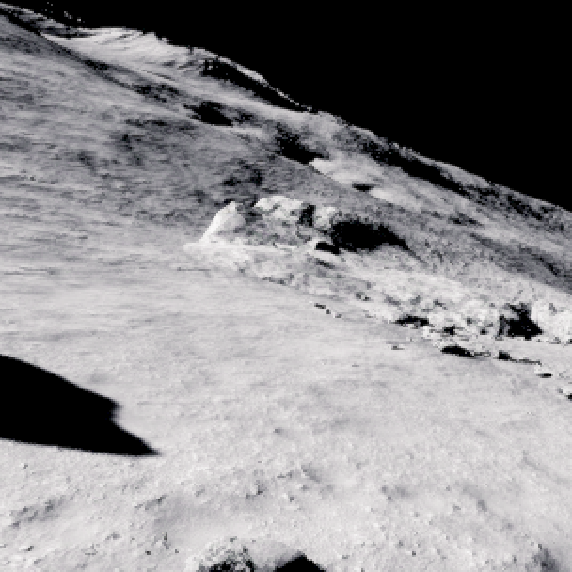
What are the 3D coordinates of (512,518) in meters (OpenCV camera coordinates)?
(2.84, 2.83, 7.70)

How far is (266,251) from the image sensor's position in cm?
3683

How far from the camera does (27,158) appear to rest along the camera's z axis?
5130cm

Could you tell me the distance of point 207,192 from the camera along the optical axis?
216 feet

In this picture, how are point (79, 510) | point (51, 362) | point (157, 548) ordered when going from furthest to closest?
point (51, 362)
point (79, 510)
point (157, 548)

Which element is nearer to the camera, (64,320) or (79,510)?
(79,510)

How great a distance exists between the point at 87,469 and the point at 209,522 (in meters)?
1.64

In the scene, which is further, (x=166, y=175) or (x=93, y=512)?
(x=166, y=175)

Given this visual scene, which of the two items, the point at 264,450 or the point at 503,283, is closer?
the point at 264,450

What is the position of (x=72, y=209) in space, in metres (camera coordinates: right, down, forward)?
(-12.95, -4.89, 37.67)

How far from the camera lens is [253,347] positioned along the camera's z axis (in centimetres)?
1484

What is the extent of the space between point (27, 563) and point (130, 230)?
3315 centimetres

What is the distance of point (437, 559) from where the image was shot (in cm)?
639

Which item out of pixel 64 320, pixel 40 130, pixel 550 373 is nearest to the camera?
pixel 64 320

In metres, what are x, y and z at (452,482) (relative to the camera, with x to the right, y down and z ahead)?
(2.33, 2.66, 8.57)

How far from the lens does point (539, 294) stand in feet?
216

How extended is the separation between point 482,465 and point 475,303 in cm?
2547

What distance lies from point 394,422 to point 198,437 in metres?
3.88

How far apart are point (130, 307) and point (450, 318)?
67.3ft

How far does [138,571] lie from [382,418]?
6.33 m

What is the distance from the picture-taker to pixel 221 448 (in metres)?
8.37

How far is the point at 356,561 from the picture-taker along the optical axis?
611 cm

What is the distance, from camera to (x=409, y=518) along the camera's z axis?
7.23 meters
